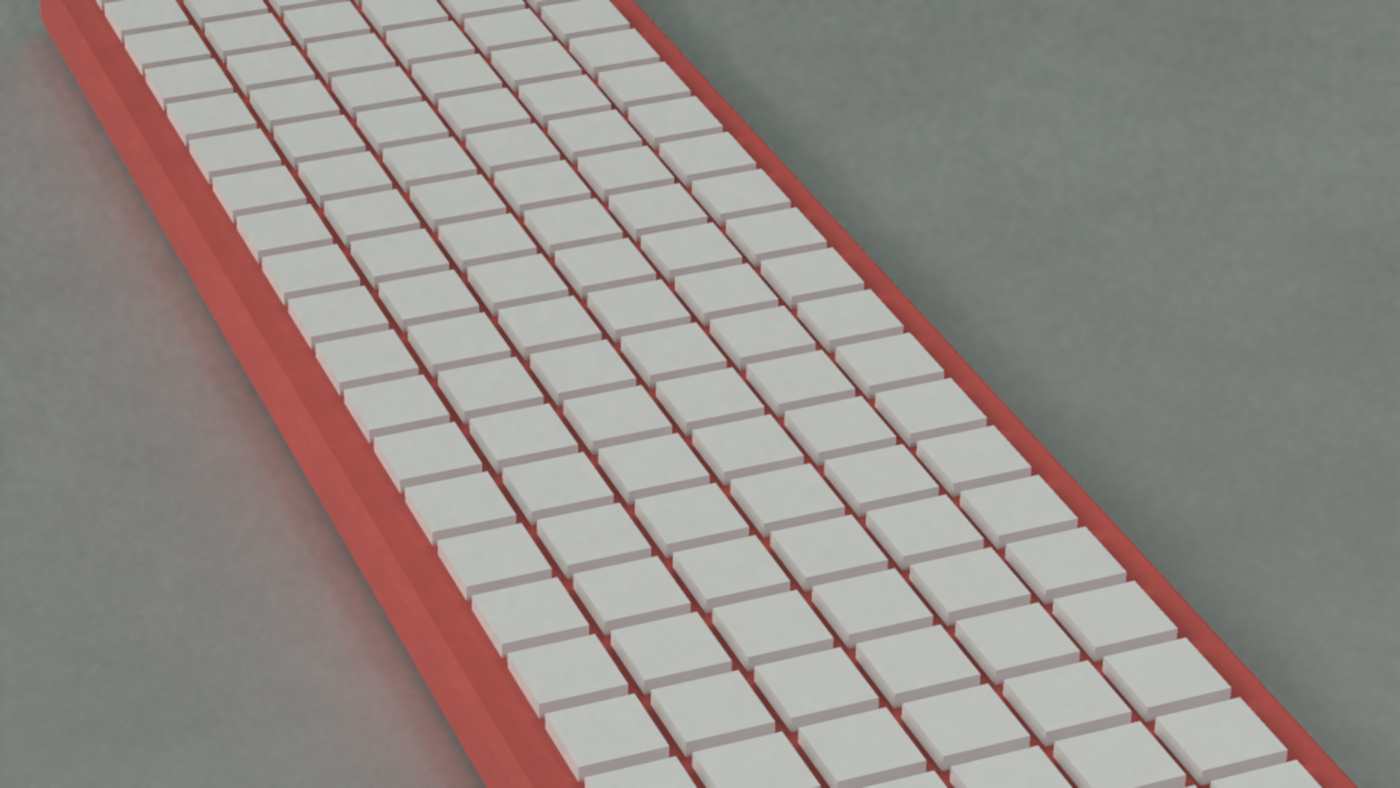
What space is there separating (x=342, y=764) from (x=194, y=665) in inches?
1.62

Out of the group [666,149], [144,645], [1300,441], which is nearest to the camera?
[144,645]

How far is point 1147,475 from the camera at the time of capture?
2.317ft

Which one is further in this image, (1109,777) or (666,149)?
(666,149)

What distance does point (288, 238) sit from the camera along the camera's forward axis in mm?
751

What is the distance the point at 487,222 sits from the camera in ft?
2.485

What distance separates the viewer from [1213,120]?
840mm

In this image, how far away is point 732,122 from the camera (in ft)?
2.642

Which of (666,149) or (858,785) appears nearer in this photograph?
(858,785)

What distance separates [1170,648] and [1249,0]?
12.25 inches

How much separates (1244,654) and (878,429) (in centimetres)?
8.3

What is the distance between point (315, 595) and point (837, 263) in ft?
0.459

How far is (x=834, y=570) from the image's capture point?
64.6 centimetres

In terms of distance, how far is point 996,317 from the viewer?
0.759 meters

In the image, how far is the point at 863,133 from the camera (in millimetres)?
833

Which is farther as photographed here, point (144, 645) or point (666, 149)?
point (666, 149)

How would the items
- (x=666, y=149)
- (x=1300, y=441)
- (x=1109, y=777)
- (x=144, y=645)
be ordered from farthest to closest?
(x=666, y=149) → (x=1300, y=441) → (x=144, y=645) → (x=1109, y=777)

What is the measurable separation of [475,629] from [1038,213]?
21.7cm

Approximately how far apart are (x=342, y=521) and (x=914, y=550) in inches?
4.28

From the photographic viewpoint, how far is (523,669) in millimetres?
618

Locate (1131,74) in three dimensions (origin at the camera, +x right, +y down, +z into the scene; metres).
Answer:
(0.102, -0.076, 0.861)

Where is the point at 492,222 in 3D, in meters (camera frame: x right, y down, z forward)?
(-0.043, -0.036, 0.757)

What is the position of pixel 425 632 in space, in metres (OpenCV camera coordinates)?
(-0.048, 0.042, 0.636)
